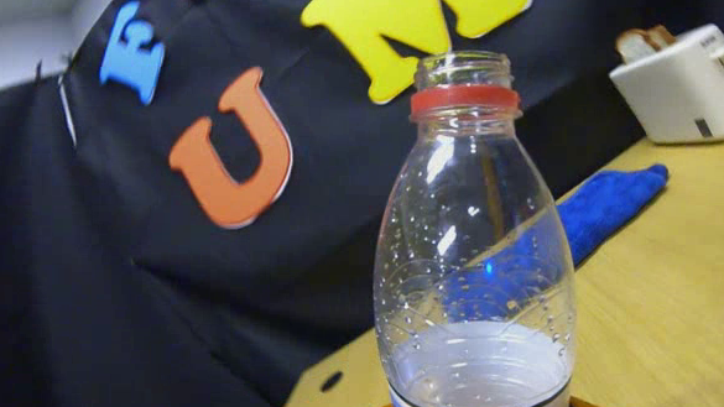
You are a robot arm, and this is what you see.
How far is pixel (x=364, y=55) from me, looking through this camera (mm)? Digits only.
614
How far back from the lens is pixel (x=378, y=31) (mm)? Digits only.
599
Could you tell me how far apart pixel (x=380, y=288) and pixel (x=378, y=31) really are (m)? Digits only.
0.614
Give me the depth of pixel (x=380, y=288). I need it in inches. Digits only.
3.6
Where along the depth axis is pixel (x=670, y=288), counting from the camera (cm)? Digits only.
21.4
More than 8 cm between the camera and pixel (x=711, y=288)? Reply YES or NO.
YES
